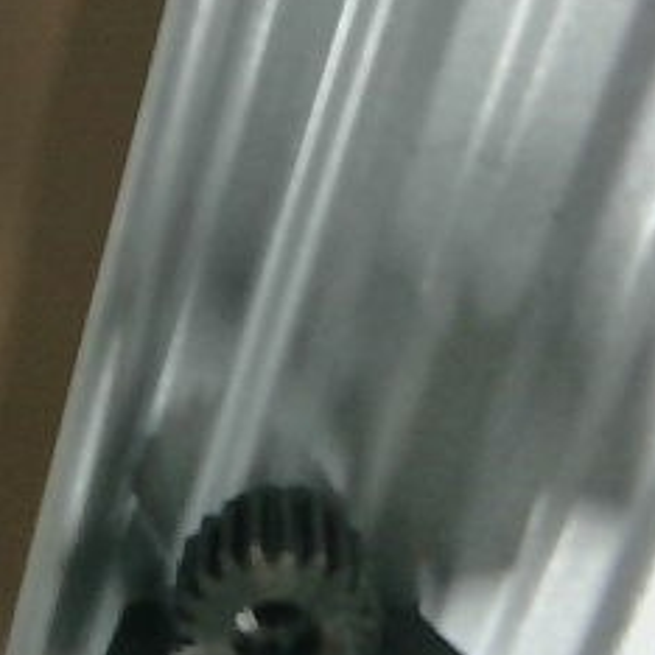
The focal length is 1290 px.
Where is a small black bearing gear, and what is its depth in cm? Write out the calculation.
Pixel: (278, 611)
Edge pixels: (174, 599), (376, 599)
Apparent size = 376 - 174 = 202 px
Real size ≈ 2.2 cm
Depth = focal length · real size / apparent size = 1290 · 2.2 / 202 = 14.0 cm
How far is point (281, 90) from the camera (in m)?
0.127
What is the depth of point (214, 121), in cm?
12.9
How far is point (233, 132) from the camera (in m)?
0.129
